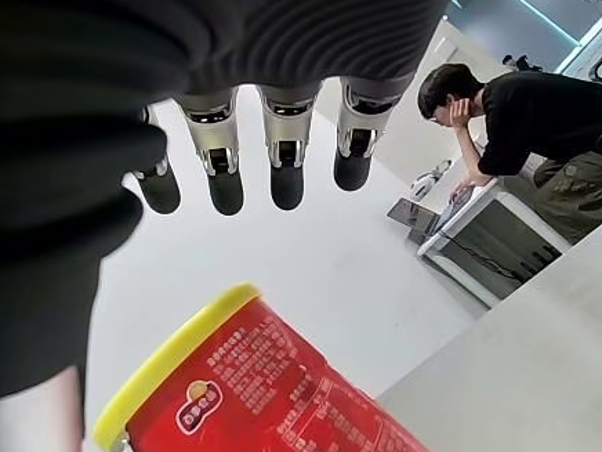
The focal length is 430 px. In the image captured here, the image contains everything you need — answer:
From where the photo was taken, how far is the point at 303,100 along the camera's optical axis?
14.0cm

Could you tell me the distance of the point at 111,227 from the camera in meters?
0.06

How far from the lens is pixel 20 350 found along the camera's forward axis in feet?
0.18

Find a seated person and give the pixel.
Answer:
(540, 130)

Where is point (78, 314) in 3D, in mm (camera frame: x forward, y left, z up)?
(59, 31, -12)

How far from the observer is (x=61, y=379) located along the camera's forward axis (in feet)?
0.20

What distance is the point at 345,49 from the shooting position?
0.08 meters

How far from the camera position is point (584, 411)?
276mm

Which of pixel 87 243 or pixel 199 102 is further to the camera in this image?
pixel 199 102

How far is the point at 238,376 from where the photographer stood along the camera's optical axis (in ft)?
0.36

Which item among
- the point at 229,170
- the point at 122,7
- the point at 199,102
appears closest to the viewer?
the point at 122,7

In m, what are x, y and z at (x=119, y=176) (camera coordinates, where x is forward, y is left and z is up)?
(0.059, 0.025, 0.007)

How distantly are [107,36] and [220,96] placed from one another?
8.6 cm

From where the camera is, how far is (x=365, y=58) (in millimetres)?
87

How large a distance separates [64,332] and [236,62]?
0.05m

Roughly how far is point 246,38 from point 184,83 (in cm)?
1.6

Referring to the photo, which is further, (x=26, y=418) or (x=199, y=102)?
(x=199, y=102)

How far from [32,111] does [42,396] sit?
39 millimetres
